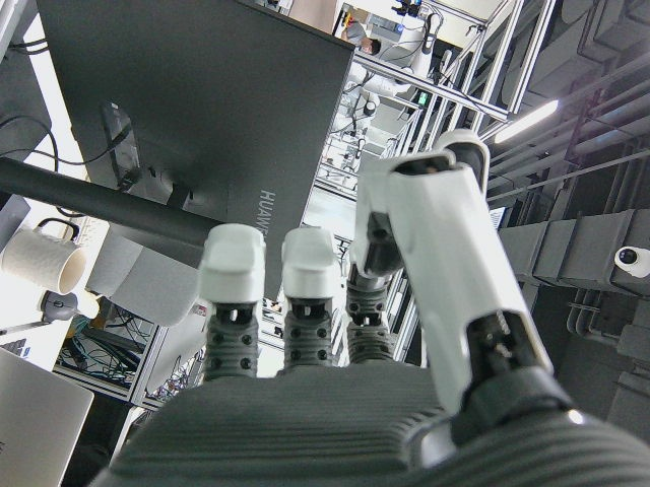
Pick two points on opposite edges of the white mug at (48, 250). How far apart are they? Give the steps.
Actual size ≈ 11.7 cm
Edge pixels: (13, 236), (84, 266)
Apparent size = √((84 − 13)² + (266 − 236)²) = 77 px
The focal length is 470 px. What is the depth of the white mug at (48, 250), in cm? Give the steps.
Depth = focal length × actual size / apparent size = 470 × 11.7 / 77 = 71.4 cm
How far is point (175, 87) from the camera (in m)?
0.488
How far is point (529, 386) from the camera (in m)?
0.079
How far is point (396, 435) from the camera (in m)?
0.086
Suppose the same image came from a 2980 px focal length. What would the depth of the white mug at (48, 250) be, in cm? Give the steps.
Depth = focal length × actual size / apparent size = 2980 × 11.7 / 77 = 452.8 cm
